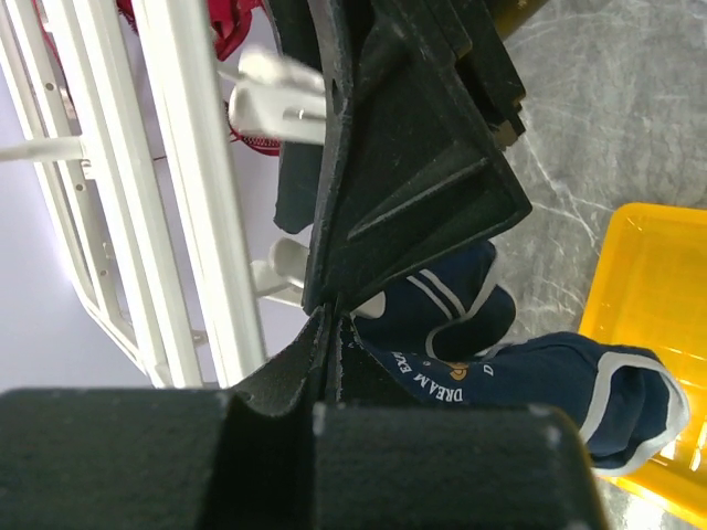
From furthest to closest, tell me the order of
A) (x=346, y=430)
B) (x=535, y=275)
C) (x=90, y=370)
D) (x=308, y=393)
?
1. (x=535, y=275)
2. (x=90, y=370)
3. (x=308, y=393)
4. (x=346, y=430)

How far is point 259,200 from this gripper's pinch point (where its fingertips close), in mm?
435

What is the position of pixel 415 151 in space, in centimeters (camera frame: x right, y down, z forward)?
(1.8, -3.2, 12.1)

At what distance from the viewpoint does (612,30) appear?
18.84 inches

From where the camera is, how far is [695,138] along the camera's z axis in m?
0.415

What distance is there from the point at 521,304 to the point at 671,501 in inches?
9.00

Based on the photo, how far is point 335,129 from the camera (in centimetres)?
11.5

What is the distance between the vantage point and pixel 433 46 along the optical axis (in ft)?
0.345

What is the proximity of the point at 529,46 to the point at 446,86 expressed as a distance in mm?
532

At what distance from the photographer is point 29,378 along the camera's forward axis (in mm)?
418

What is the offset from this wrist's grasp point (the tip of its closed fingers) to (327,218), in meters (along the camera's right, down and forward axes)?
(-0.001, -0.032, -0.021)

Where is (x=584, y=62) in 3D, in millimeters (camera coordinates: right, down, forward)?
(270, -238, 495)

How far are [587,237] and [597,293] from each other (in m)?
0.093

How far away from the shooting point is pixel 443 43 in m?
0.106

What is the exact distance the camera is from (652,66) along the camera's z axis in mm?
447

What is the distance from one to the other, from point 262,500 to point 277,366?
0.043 metres

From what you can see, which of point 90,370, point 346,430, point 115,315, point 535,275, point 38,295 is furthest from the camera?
point 535,275

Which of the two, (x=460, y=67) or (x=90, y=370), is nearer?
(x=460, y=67)

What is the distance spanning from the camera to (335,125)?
114 mm

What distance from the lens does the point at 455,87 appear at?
0.110 meters

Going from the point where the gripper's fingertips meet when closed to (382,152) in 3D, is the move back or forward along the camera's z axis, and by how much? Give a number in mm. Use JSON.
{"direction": "back", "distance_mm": 30}

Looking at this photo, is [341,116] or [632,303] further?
[632,303]

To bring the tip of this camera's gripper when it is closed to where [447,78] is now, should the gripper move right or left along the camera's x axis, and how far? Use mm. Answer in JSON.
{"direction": "right", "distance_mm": 30}

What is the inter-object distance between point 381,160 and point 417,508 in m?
0.103

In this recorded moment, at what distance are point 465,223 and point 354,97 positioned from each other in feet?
0.168

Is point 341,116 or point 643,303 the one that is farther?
point 643,303

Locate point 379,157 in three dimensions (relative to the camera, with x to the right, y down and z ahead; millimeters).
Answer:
(8, -31, 120)
